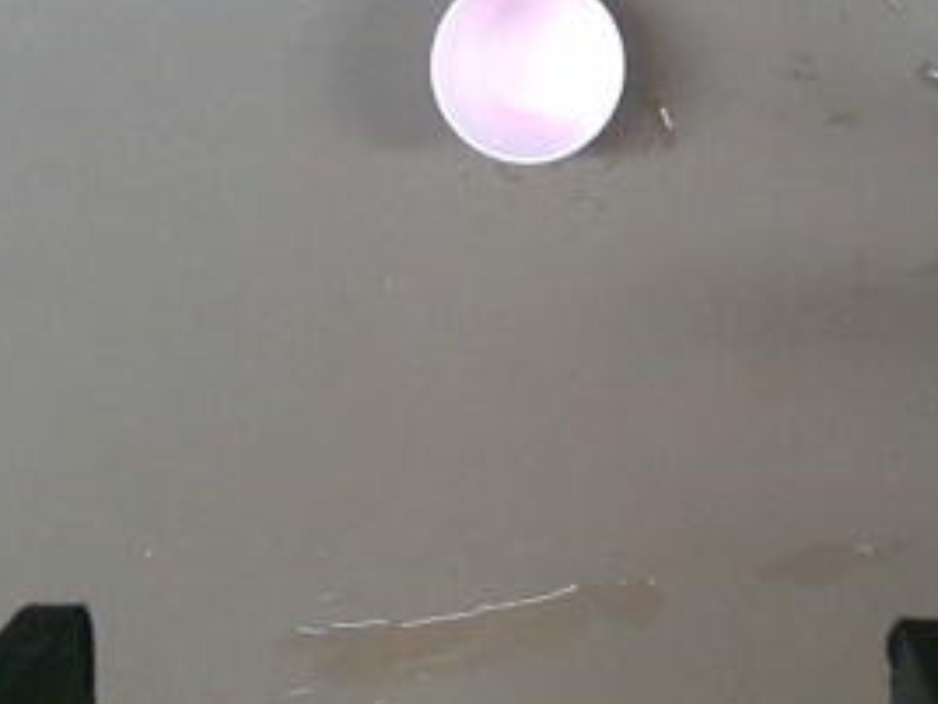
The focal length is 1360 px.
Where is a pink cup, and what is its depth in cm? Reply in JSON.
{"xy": [526, 50], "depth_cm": 58.8}
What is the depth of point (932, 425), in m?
0.649
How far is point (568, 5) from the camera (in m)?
0.576
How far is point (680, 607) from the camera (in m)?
0.668
